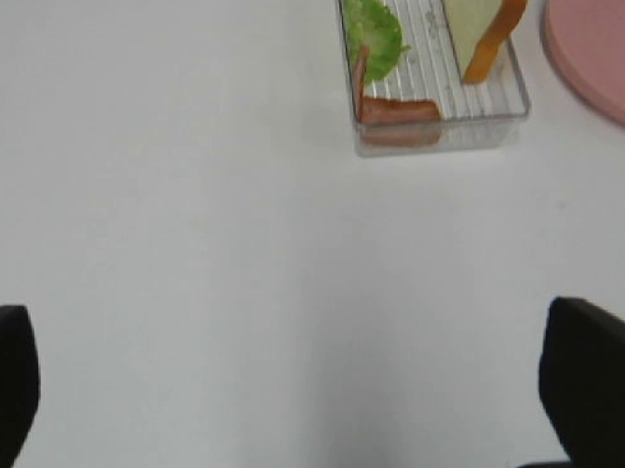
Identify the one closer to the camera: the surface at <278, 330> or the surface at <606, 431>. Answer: The nearer one is the surface at <606, 431>.
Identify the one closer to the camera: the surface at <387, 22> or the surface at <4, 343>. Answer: The nearer one is the surface at <4, 343>.
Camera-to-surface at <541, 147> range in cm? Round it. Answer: Estimated at 51 cm.
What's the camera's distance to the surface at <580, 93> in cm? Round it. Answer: It's about 52 cm away.
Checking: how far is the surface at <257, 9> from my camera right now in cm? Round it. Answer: Approximately 56 cm.
